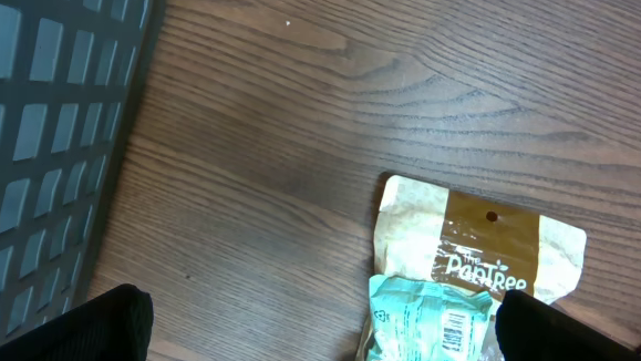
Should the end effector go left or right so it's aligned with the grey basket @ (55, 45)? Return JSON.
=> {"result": "left"}
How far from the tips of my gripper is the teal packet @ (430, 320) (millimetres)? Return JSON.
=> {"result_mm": 170}
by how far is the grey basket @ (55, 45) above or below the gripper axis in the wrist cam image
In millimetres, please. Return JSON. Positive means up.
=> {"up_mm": 57}
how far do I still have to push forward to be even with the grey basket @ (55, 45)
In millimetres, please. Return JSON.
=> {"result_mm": 89}
